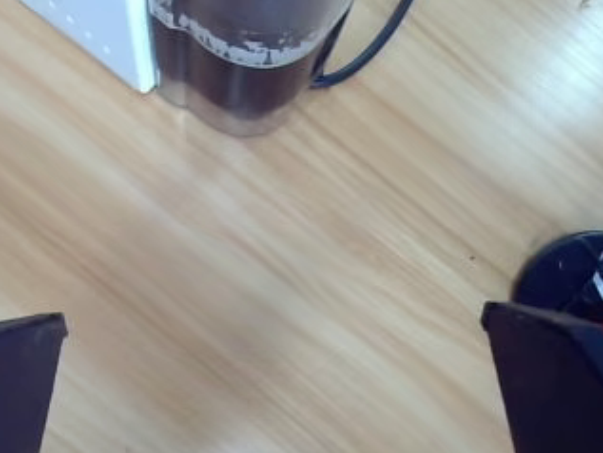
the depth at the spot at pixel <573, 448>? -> Approximately 91 millimetres.
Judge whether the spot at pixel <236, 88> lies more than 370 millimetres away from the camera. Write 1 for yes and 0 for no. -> 0
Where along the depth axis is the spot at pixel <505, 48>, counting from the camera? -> Depth: 384 millimetres.
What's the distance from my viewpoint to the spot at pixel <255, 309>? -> 302 millimetres from the camera.
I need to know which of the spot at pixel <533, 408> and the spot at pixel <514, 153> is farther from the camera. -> It would be the spot at pixel <514, 153>.
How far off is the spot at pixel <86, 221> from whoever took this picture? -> Its depth is about 298 millimetres.
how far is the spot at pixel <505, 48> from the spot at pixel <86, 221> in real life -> It's about 272 millimetres.
